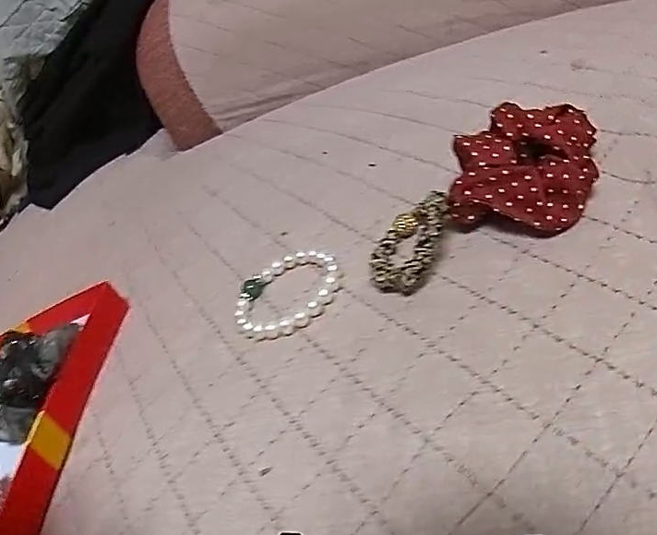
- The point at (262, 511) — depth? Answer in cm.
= 22.1
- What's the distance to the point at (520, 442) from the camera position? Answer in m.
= 0.186
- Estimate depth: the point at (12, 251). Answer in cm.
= 79.1
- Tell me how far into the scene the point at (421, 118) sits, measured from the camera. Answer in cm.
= 41.5
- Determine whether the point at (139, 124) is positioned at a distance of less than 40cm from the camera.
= No.
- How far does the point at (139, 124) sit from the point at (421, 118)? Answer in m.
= 0.515
